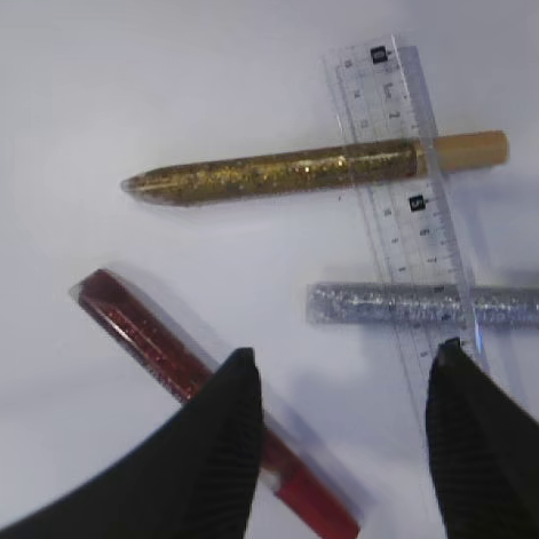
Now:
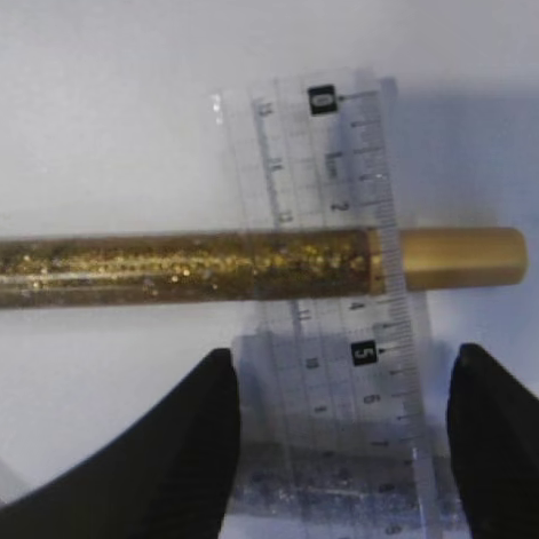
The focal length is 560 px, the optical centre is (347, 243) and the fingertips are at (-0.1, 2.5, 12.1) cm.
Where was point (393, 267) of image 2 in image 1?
[431, 161]
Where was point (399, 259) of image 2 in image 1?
[435, 156]
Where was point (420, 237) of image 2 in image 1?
[446, 142]
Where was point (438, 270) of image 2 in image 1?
[459, 161]
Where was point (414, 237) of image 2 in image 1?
[442, 142]
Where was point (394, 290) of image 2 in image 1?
[433, 175]
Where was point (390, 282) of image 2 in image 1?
[431, 171]
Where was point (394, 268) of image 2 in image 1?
[432, 162]
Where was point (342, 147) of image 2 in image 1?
[394, 85]
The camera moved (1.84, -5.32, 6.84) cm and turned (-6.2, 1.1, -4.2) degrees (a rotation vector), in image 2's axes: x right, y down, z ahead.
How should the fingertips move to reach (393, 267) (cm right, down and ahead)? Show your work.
Match in image 1: (431, 161)
Lens distortion: small
With the camera's turn undone = (431, 161) rotated by (6.2, -1.1, 4.2) degrees = (430, 104)
Shift in y = 104 - 267 = -163 px
Pixels from centre = 104 - 243 = -139 px
Depth = (focal length * move down - pixels from centre * move ahead) / shift = (560 * (-5.32) - (-139) * 6.84) / (-163) = (-2979.2 - (-950.76)) / (-163) = -2028.44 / (-163) = 12.4 cm
Right of the camera = (x - centre x) * depth / focal length = (393 - 347) * 12.4 / 560 = 1.0 cm
Down from the camera = (y - centre y) * depth / focal length = (267 - 243) * 12.4 / 560 = 0.5 cm
From the fingertips = (right, down, depth) - fingertips = (1.0, 0.5, 12.4) - (-0.1, 2.5, 12.1) = (1.1, -2.0, 0.3) cm
Would the fingertips close on that exact spot? maybe
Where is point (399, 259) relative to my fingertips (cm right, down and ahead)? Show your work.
Match in image 1: (435, 156)
Lens distortion: small
With the camera's turn undone = (435, 156) rotated by (6.2, -1.1, 4.2) degrees = (434, 100)
Shift in y = 100 - 259 = -159 px
Pixels from centre = 100 - 243 = -143 px
Depth = (focal length * move down - pixels from centre * move ahead) / shift = (560 * (-5.32) - (-143) * 6.84) / (-159) = (-2979.2 - (-978.12)) / (-159) = -2001.08 / (-159) = 12.6 cm
Right of the camera = (x - centre x) * depth / focal length = (399 - 347) * 12.6 / 560 = 1.2 cm
Down from the camera = (y - centre y) * depth / focal length = (259 - 243) * 12.6 / 560 = 0.4 cm
From the fingertips = (right, down, depth) - fingertips = (1.2, 0.4, 12.6) - (-0.1, 2.5, 12.1) = (1.3, -2.1, 0.5) cm
Would the fingertips close on that exact spot? no
